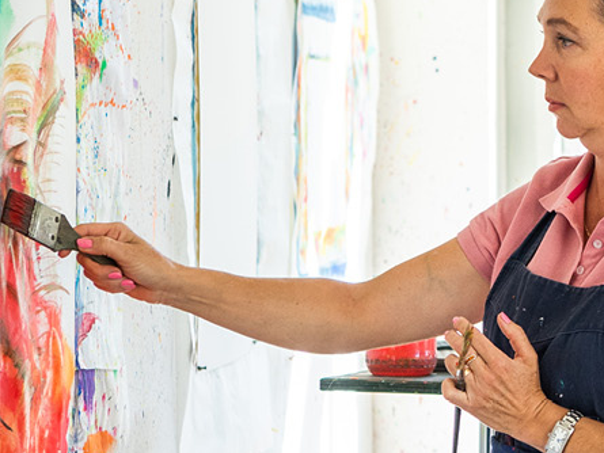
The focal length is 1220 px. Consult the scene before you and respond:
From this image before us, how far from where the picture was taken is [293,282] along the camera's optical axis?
1.73m

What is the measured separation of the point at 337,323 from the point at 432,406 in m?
1.62

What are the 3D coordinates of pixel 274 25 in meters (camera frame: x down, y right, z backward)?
(-0.38, -0.05, -2.33)

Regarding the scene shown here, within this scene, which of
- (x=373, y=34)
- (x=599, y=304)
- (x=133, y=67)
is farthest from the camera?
(x=373, y=34)

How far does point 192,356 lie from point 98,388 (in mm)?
366

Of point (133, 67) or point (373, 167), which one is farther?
point (373, 167)

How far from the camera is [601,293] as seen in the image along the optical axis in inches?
57.6

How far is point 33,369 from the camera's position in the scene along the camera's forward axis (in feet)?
4.64

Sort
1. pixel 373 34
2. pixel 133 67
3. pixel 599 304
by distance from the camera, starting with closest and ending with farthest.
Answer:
pixel 599 304, pixel 133 67, pixel 373 34

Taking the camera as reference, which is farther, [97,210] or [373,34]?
[373,34]

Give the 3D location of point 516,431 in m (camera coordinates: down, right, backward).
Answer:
(0.25, 0.26, -1.45)

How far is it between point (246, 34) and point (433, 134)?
3.86 feet

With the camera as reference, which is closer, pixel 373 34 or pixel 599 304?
pixel 599 304

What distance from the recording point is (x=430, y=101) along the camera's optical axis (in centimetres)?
324

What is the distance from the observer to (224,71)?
6.75ft

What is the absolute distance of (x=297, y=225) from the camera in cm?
253

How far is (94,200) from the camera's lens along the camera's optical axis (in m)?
1.61

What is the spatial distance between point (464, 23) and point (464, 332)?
6.17ft

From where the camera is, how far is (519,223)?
167cm

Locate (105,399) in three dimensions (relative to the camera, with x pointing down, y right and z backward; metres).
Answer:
(0.23, -0.26, -1.66)

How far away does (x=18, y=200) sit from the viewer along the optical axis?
4.32 feet

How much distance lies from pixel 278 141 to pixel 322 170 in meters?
0.38

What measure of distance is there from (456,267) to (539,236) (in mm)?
150
